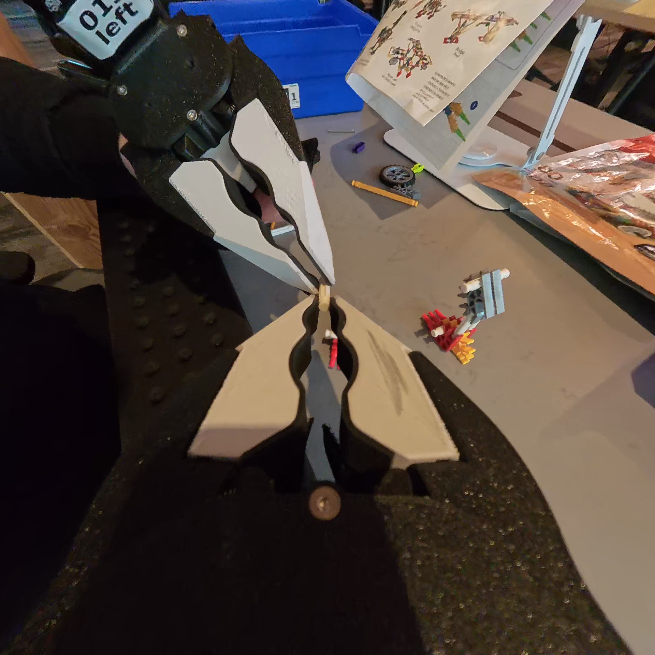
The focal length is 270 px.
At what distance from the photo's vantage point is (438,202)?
331 mm

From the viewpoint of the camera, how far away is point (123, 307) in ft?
0.72

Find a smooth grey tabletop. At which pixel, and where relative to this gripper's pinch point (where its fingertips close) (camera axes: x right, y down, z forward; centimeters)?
(496, 407), offset (12.2, 7.3, 4.6)

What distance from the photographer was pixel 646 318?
0.24m

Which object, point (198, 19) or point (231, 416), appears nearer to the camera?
point (231, 416)

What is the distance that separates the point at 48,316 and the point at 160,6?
0.22 m

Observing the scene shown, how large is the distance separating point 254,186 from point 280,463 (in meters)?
0.17

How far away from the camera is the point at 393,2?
27.8cm

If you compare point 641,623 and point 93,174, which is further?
point 93,174

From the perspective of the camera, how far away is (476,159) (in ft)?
1.21

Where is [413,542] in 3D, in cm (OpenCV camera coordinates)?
(1.4, 3.6, 4.6)

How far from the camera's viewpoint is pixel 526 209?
0.31 metres

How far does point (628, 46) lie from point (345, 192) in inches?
81.13

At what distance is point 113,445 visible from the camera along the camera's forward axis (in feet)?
0.64

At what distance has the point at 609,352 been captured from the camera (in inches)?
8.75

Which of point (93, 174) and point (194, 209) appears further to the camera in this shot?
point (93, 174)

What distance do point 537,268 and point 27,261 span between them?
67.2cm

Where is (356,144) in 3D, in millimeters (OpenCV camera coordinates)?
(43, -271, 408)
